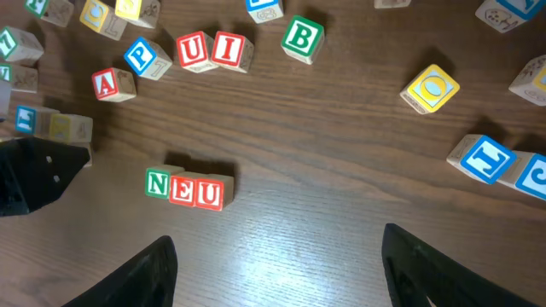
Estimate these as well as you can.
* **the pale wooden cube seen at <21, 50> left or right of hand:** left
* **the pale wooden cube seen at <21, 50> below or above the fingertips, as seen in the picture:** above
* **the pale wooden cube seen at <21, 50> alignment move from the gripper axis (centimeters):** left 30.2; up 4.5
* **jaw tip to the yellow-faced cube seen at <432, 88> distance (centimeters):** 20.7
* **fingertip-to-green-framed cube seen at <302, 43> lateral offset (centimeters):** right 2.7
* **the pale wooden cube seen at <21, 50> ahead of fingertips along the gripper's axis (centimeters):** 27.8
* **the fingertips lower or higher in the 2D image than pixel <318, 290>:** higher
